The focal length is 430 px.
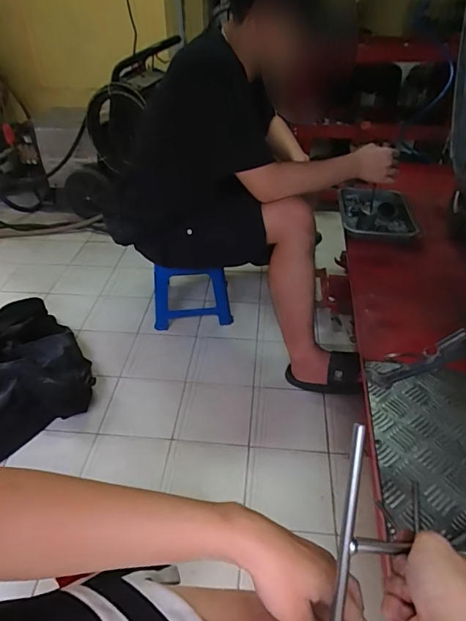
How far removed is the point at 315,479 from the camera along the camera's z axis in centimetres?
102.0

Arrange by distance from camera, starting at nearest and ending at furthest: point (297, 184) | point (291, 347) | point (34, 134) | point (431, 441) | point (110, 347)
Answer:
point (431, 441)
point (297, 184)
point (291, 347)
point (110, 347)
point (34, 134)

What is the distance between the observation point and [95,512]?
1.099ft

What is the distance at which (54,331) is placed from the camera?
1341mm

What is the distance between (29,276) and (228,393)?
38.92 inches

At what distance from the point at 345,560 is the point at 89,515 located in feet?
0.676

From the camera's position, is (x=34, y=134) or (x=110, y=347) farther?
(x=34, y=134)

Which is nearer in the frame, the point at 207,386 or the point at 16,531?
the point at 16,531

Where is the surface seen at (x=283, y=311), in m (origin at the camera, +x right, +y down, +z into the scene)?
(0.134, 0.003, 1.145)

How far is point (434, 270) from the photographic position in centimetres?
106.9

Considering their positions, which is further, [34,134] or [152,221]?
[34,134]

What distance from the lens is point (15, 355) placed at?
1221mm

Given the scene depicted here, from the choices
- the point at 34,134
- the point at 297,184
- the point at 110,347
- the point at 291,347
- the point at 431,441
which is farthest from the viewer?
the point at 34,134

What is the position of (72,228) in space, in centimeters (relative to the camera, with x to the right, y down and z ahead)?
(-74.3, -38.2, 197.9)

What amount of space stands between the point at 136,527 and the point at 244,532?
0.087 meters

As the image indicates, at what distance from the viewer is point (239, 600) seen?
412 millimetres

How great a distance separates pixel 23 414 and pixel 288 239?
2.641 feet

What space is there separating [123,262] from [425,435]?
4.359 ft

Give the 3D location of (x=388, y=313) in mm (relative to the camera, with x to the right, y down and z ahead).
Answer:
(362, 6, 999)

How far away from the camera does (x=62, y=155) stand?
2058mm

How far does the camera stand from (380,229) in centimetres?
124.2

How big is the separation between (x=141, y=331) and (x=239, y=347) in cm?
34.4

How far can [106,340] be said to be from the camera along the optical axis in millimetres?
1402
